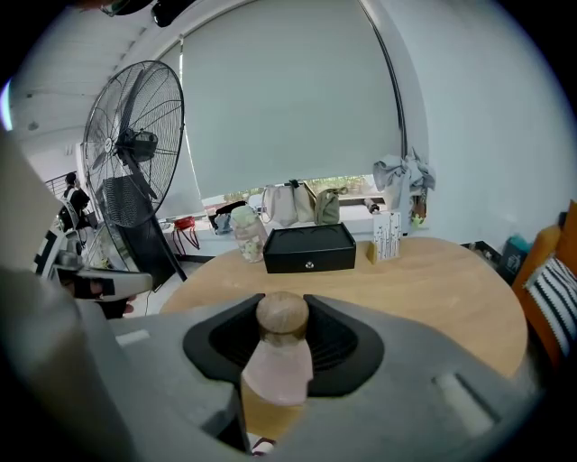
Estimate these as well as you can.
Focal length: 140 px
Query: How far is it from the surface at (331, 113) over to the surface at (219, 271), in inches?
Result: 43.4 in
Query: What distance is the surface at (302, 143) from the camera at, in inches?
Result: 33.5 in
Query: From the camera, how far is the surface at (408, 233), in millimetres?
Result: 626 mm
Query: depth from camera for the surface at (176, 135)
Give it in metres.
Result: 0.337 m
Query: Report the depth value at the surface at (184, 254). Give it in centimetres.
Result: 126.9 cm
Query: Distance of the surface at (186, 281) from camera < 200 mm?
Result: No
